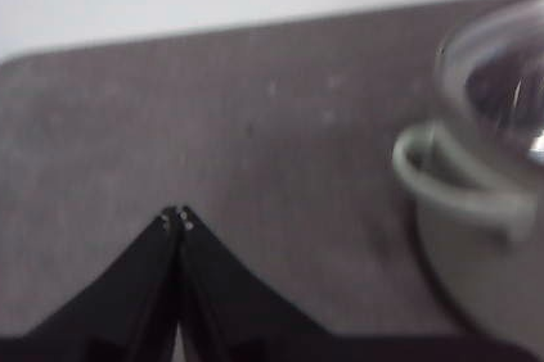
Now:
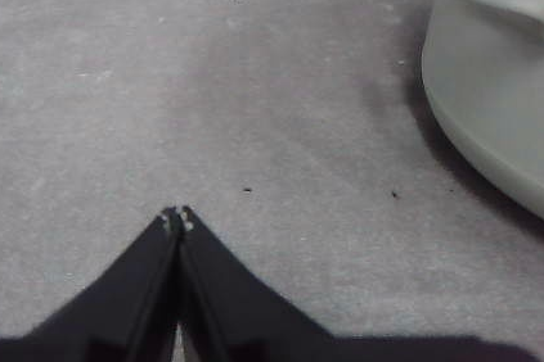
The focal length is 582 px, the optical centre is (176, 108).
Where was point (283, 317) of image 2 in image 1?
on the gripper
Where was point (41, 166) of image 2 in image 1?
hidden
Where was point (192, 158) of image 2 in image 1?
hidden
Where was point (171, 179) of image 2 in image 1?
hidden
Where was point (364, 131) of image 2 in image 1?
[370, 278]
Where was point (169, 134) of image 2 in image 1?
hidden
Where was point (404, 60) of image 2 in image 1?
[403, 198]
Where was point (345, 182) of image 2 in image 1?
hidden
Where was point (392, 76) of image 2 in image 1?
[393, 216]
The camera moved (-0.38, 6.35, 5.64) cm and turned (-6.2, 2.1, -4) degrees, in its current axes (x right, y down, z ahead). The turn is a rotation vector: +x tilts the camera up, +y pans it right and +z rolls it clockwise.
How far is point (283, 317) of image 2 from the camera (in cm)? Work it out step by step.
Match in image 1: it moves with the camera, so can't triangulate
Depth by eye ≈ 8.3 cm
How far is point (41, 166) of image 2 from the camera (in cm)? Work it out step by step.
Match in image 1: hidden, so can't triangulate
Depth by eye ≈ 33.9 cm
